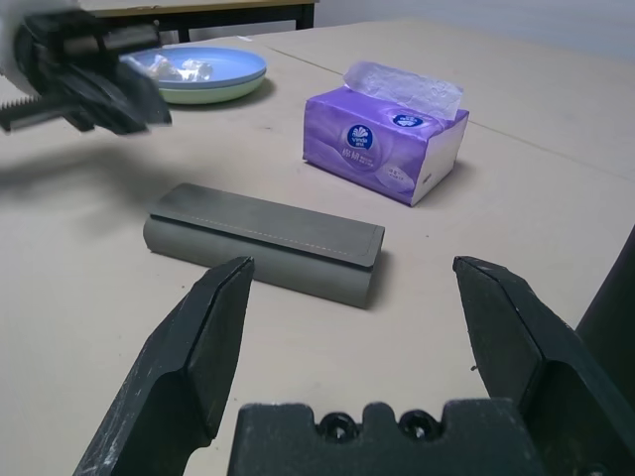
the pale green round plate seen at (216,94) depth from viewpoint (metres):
0.475
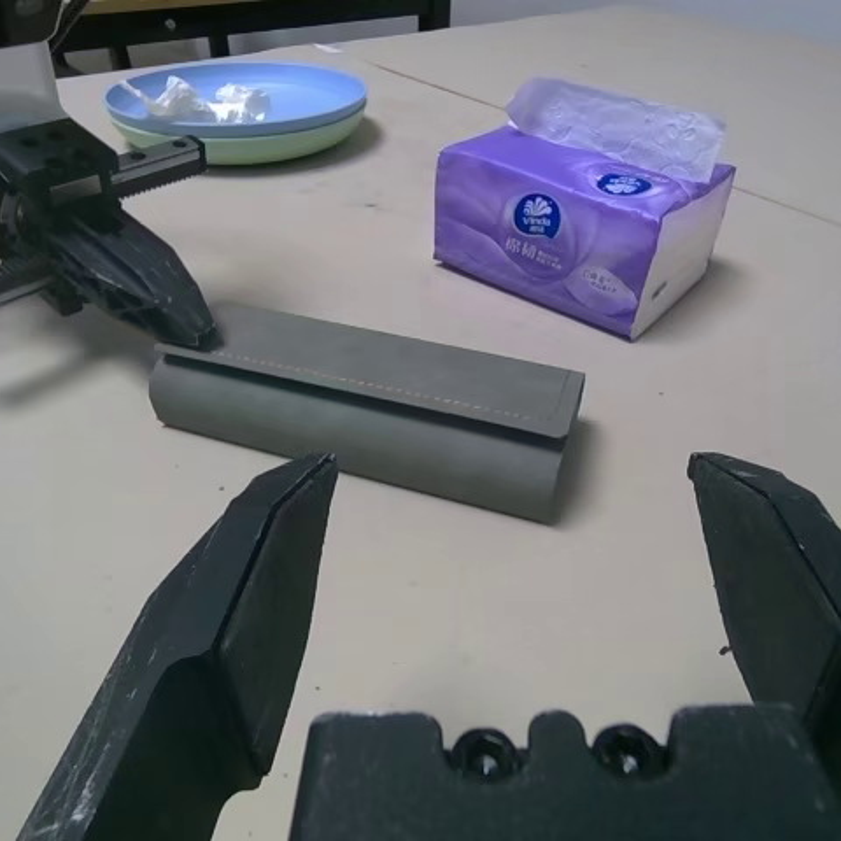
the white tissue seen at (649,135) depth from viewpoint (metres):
0.321
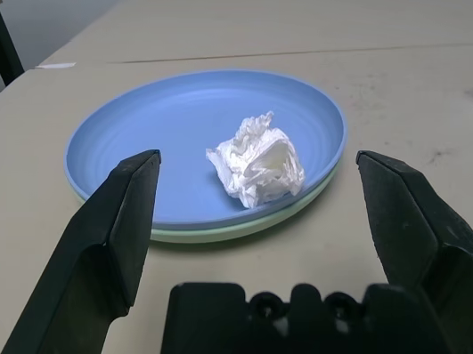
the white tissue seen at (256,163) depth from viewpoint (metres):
0.189
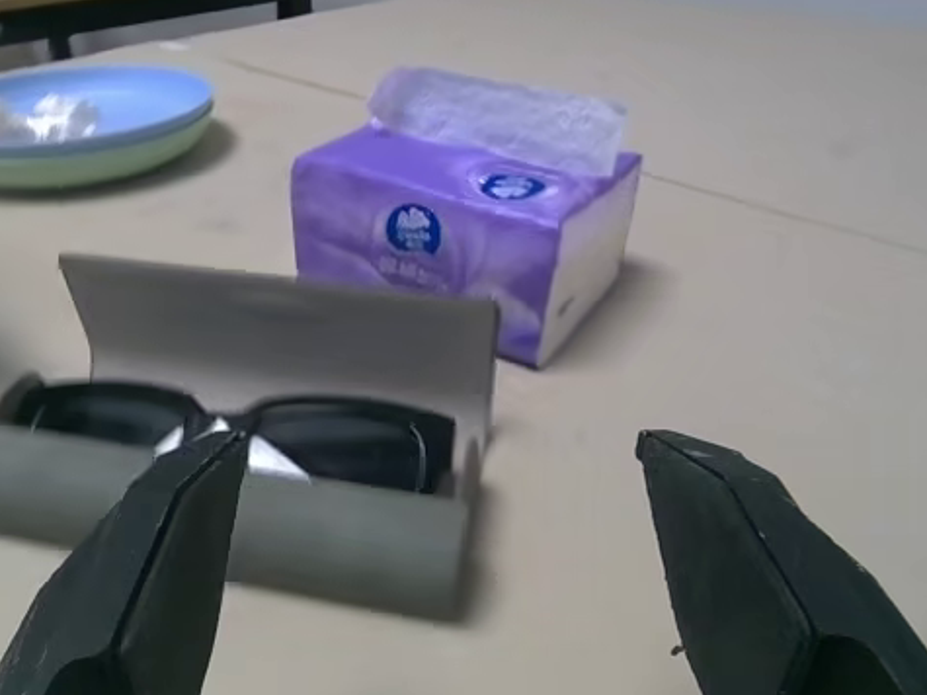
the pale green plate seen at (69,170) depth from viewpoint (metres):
0.440
